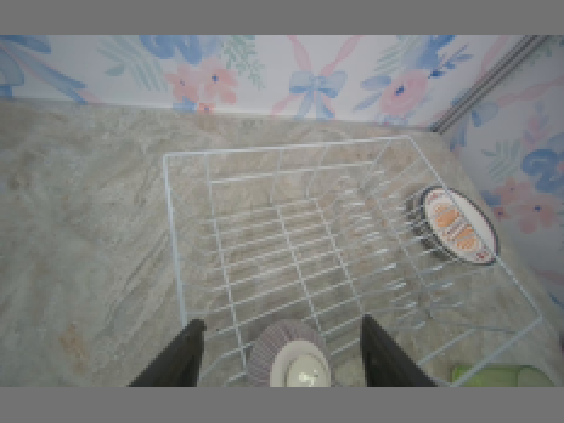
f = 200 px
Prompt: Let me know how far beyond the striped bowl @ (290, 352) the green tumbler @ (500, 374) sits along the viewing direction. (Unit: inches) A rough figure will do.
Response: Roughly 2 in.

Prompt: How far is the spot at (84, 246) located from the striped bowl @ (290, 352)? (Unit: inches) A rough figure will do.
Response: Roughly 12 in.

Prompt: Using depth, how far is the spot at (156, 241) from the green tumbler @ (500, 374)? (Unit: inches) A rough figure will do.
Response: Roughly 21 in.

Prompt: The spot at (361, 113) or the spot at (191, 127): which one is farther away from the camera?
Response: The spot at (361, 113).

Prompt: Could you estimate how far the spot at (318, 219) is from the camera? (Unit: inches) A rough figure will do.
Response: Roughly 16 in.

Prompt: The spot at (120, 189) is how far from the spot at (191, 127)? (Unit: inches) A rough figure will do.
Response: Roughly 7 in.

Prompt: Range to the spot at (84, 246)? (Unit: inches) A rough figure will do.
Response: Roughly 11 in.

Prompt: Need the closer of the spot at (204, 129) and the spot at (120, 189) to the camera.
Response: The spot at (120, 189).

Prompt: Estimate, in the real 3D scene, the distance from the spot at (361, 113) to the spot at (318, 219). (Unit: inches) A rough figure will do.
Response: Roughly 15 in.

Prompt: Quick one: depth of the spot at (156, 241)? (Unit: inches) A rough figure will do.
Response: Roughly 12 in.

